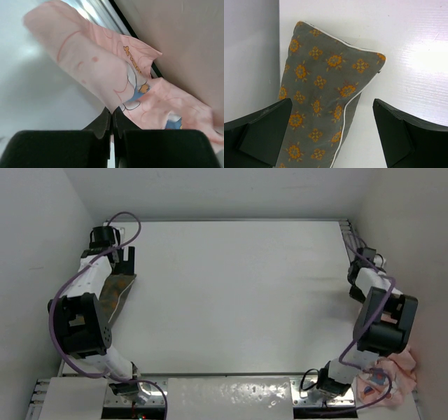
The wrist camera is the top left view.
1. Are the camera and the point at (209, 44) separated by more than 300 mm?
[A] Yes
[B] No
B
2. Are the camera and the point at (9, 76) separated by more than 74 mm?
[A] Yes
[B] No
A
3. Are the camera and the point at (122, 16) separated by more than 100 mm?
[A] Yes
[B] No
A
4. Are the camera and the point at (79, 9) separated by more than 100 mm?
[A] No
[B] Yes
B
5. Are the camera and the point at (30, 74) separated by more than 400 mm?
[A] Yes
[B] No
B
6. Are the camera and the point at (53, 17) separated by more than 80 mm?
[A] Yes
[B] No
A
